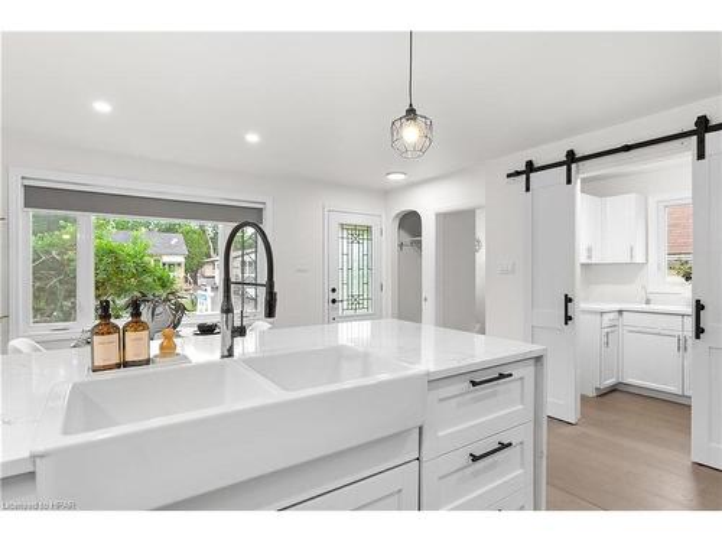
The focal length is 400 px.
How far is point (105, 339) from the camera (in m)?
1.183
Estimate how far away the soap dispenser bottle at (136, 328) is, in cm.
123.5
